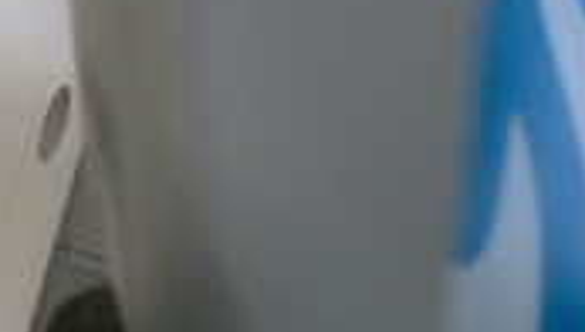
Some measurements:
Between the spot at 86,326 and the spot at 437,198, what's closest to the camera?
The spot at 437,198.
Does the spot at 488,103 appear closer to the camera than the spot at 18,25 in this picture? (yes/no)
Yes.
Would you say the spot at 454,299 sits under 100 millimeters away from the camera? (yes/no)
Yes.
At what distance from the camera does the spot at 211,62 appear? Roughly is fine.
49 millimeters.
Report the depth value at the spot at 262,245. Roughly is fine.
52 millimeters.
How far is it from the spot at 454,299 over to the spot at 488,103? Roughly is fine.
14 millimeters.
